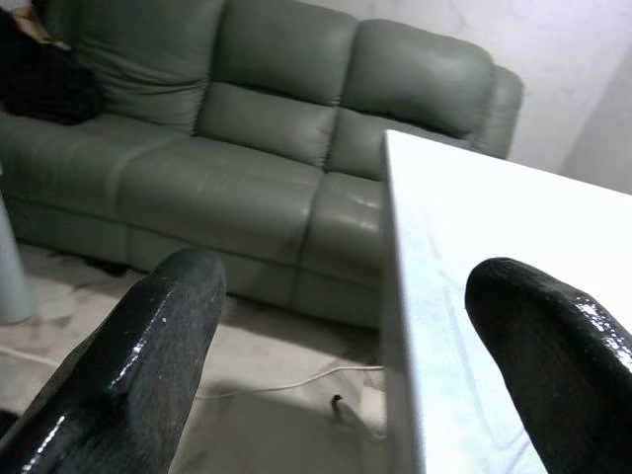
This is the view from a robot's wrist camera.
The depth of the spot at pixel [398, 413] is 197 mm.
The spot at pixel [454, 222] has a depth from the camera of 436 mm.
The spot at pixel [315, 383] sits 1071 mm from the camera.
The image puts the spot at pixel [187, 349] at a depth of 75 mm.
